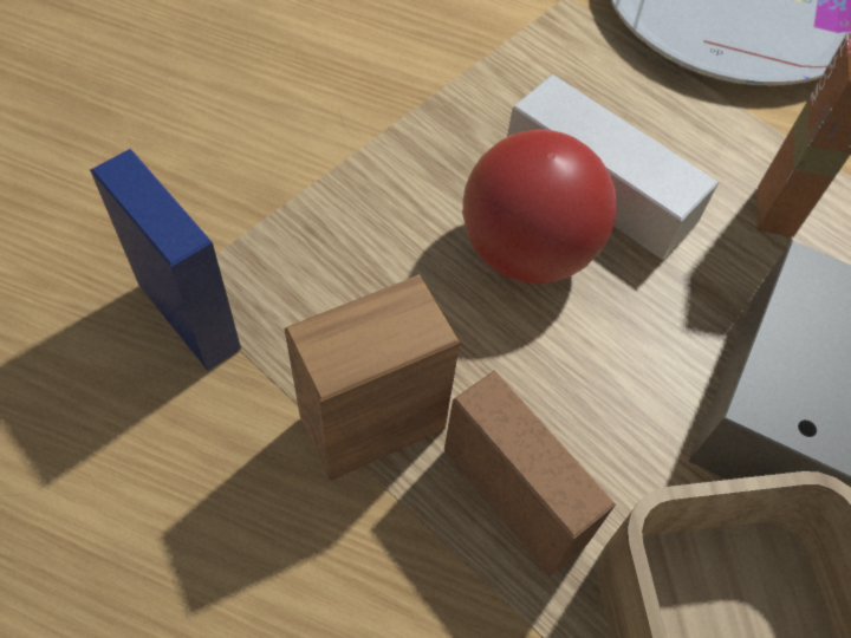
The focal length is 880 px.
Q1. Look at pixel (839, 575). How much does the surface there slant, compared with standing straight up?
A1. 0°

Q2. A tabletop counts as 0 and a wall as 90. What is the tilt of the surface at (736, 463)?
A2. 90°

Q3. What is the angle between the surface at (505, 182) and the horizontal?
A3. 37°

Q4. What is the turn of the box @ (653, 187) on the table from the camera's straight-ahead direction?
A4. 52°

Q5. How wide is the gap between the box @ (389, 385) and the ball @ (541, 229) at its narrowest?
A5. 4.3 cm

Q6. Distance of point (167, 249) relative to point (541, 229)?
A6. 12.4 cm

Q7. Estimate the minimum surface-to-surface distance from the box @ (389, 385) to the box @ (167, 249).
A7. 3.5 cm

